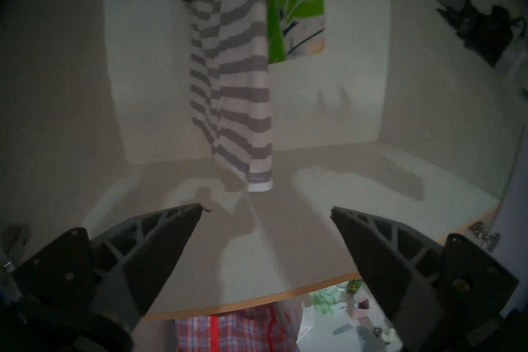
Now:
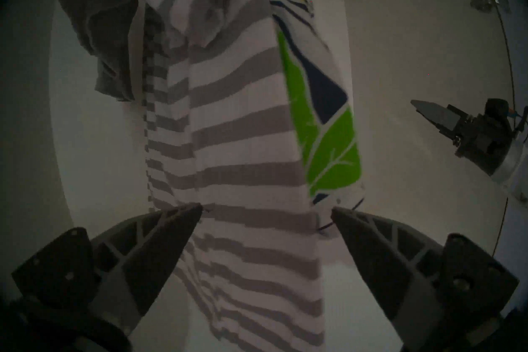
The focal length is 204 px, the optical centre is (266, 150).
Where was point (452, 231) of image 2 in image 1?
[468, 163]
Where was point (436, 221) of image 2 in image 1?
[453, 153]
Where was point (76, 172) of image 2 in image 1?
[125, 68]
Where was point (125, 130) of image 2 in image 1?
[171, 33]
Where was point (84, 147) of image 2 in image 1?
[134, 47]
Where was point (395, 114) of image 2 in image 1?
[427, 46]
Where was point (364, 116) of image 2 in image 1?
[398, 48]
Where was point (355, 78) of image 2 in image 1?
[393, 10]
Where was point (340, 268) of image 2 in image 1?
[353, 176]
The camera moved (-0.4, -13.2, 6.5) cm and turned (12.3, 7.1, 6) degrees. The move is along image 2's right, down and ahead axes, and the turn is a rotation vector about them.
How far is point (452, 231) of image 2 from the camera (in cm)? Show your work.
In image 1: (468, 163)
Lens distortion: too large to triangulate
Estimated depth: about 46.9 cm
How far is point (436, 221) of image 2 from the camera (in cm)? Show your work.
In image 1: (453, 153)
Lens distortion: too large to triangulate
Estimated depth: about 51.9 cm
